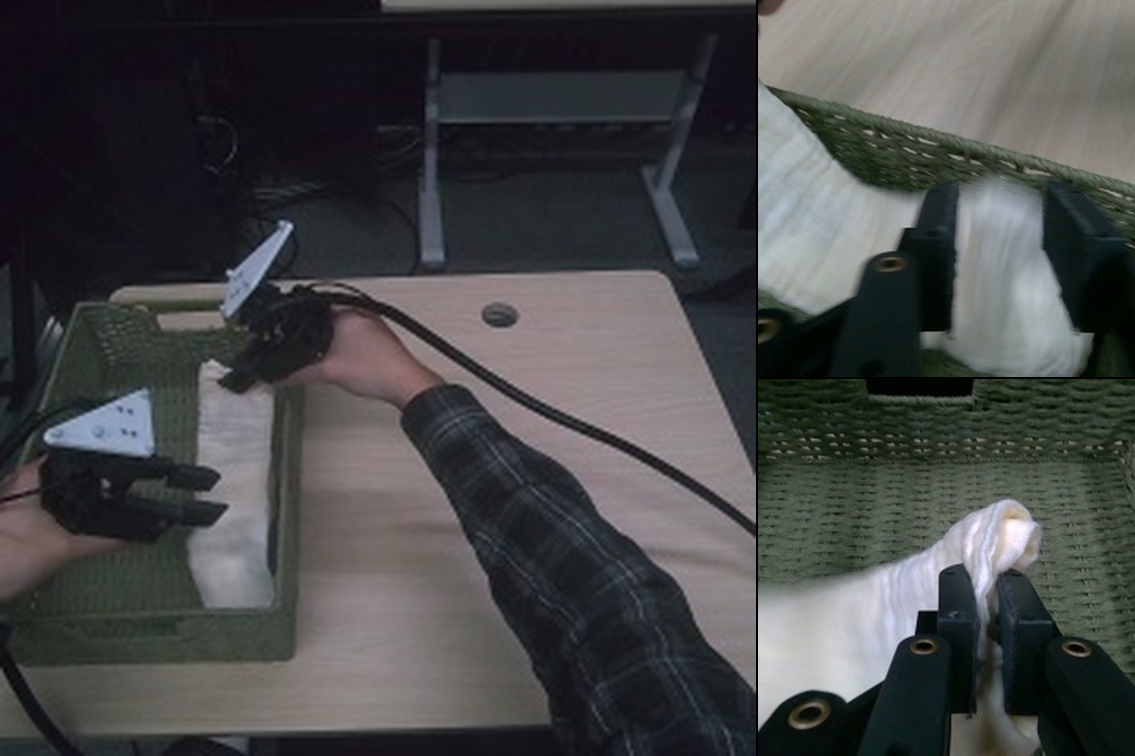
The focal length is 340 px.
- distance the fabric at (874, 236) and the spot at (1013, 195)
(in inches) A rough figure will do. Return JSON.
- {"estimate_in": 3}
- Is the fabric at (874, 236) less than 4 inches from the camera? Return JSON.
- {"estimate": false}
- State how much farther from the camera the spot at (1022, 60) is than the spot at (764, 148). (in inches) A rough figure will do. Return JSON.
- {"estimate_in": 8}
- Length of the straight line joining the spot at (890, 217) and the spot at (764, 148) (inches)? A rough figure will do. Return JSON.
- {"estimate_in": 3}
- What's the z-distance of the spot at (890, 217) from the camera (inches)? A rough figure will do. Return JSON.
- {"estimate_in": 8}
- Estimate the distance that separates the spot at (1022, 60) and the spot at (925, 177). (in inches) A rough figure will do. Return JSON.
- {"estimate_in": 9}
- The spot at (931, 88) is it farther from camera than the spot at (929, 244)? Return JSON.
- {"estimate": true}
